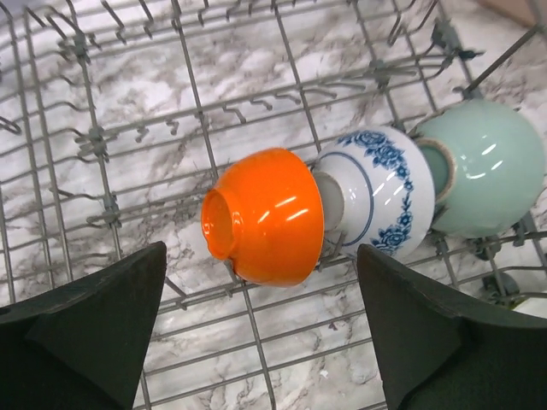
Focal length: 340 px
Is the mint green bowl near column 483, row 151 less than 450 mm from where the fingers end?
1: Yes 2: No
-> 1: Yes
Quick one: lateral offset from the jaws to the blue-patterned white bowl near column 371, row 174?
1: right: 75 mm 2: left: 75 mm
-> 1: right: 75 mm
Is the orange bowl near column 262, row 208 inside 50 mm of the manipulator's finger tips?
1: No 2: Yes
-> 1: No
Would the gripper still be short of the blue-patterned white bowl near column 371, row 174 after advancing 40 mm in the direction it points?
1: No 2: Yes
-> 2: Yes
